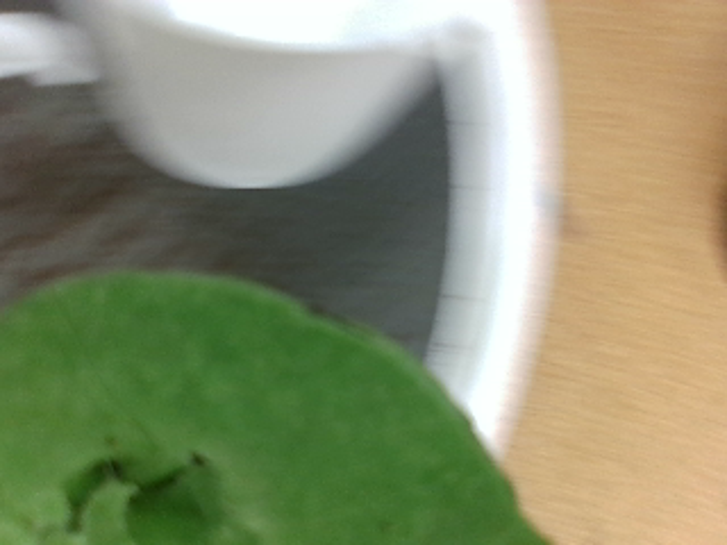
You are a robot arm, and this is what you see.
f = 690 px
point [580, 316] observed depth: 37.6 centimetres
point [507, 91] observed depth: 16.8 centimetres
point [578, 434] observed depth: 36.7 centimetres
point [585, 153] observed depth: 38.8 centimetres
point [166, 232] observed depth: 15.5 centimetres
point [478, 205] observed depth: 16.9 centimetres
distance from camera to point [589, 194]: 38.6 centimetres
